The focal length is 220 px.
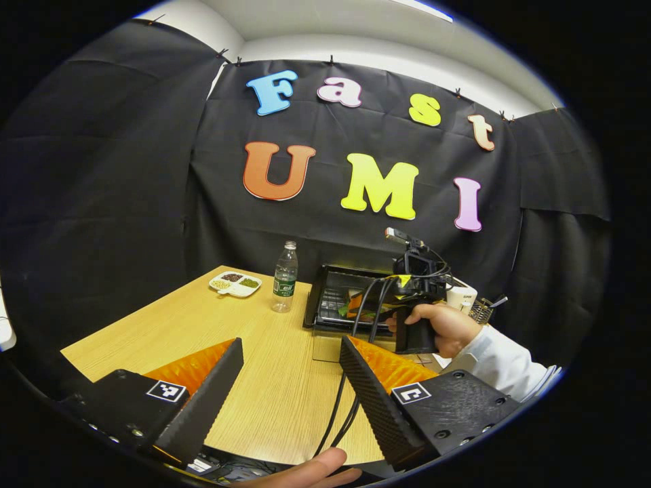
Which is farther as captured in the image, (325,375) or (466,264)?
(466,264)

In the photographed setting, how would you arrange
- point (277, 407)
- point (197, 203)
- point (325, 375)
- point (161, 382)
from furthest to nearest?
point (197, 203) > point (325, 375) > point (277, 407) > point (161, 382)

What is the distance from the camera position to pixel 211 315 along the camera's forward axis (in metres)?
0.450

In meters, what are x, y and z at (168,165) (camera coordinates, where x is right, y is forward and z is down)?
(-0.619, 0.653, -0.376)

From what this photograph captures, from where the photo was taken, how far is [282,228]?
0.891 m

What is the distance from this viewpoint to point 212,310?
475mm

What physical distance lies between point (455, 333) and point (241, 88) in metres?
1.321

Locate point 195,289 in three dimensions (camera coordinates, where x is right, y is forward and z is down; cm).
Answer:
(-38.9, 55.7, 15.8)

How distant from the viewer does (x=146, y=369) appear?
209mm

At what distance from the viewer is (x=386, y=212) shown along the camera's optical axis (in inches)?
35.98

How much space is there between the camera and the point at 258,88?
79.3cm

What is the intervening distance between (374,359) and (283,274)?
0.449 meters

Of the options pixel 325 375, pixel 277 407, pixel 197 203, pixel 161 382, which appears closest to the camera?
pixel 161 382

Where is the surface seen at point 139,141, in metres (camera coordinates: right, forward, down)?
(-0.657, 0.481, -0.445)

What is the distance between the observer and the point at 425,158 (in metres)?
0.905

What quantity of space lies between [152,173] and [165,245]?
0.350 meters

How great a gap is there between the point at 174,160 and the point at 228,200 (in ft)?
1.054

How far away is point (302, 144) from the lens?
2.875 feet

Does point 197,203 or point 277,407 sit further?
point 197,203

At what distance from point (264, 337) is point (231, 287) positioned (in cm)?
26.1

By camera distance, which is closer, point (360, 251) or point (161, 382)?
point (161, 382)

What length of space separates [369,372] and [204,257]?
98.3 centimetres

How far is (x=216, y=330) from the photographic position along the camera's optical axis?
39.8cm
